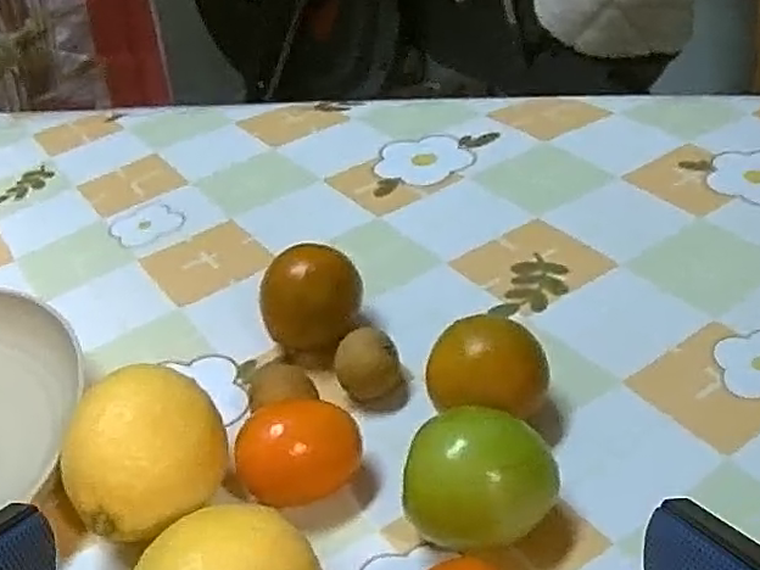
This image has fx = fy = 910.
Q: For someone facing the camera, would it be right to tell them the small orange near (300, 453) is on their right compared to the green fruit near (482, 480)?
A: yes
Q: If this photo were flipped left-to-right, would the green fruit near (482, 480) appear to the right or left of the small orange near (300, 453)?
A: left
